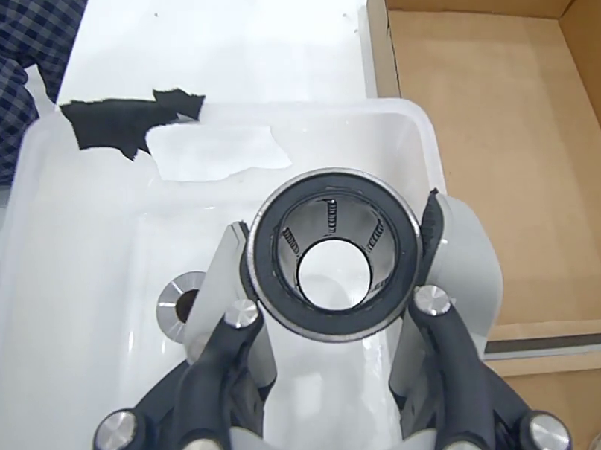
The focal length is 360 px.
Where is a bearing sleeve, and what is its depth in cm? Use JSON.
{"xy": [331, 322], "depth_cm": 9.9}
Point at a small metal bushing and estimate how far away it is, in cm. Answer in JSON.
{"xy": [178, 308], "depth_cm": 18.3}
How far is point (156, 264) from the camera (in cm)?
23.8
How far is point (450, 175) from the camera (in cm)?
27.9
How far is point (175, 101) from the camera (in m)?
0.165
